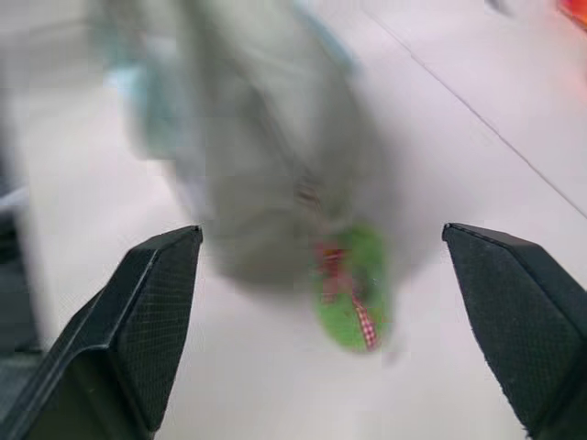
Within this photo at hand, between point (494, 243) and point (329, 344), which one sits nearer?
point (494, 243)

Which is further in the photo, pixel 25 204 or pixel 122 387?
pixel 25 204

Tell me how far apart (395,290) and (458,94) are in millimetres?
219

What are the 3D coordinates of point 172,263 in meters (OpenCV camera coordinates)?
(-0.026, 0.010, 0.080)

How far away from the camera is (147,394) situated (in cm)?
6.6

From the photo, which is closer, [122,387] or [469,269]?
[122,387]

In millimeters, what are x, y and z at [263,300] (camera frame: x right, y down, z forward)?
(-16, 53, 234)

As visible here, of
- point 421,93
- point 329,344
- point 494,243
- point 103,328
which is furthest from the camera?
point 421,93

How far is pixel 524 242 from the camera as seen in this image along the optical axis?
0.08 metres

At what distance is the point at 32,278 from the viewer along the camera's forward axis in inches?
9.76

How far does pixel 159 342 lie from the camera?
0.07 metres

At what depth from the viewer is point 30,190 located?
0.931 feet

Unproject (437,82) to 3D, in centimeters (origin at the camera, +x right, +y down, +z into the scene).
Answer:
(14.5, -13.3, 35.5)

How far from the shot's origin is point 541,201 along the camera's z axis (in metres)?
0.28

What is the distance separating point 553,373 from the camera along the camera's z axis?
0.202 ft

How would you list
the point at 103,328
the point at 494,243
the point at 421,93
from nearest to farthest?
the point at 103,328 → the point at 494,243 → the point at 421,93

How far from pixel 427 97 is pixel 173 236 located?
12.77 inches

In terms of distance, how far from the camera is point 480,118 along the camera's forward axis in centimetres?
33.3

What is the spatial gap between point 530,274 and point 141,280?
0.07m

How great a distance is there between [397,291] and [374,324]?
0.090 ft

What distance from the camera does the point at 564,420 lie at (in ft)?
0.20

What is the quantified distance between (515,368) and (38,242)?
0.970 ft

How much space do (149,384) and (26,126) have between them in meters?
0.34
